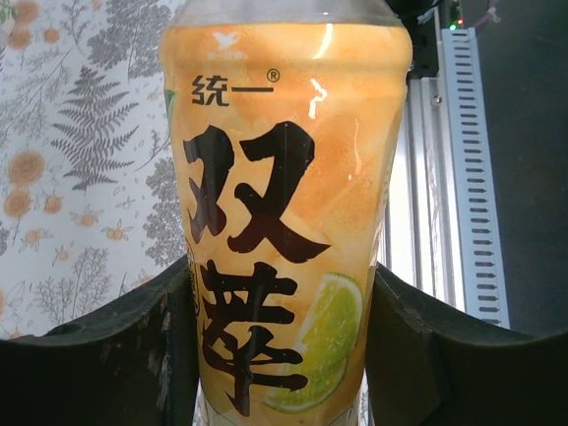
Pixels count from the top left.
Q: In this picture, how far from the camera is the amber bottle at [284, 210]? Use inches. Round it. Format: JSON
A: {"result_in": 3}
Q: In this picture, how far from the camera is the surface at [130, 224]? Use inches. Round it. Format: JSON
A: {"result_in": 16}
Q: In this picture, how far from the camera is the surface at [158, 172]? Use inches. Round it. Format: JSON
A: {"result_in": 16}
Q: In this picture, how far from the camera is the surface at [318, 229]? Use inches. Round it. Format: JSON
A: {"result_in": 3}
